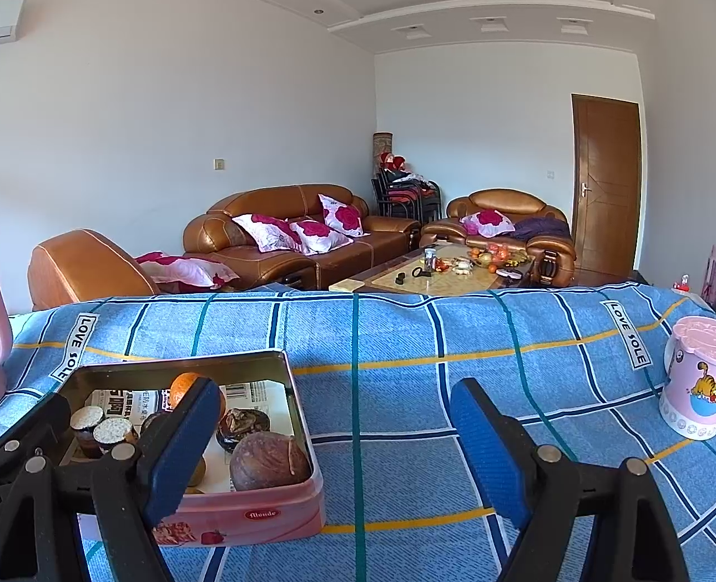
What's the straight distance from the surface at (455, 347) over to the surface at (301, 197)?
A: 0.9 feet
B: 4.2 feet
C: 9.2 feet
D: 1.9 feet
C
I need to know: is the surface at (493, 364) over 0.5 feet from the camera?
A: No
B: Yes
B
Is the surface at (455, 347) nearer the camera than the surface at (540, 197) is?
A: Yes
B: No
A
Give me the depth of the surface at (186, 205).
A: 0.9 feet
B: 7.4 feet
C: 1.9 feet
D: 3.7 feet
B
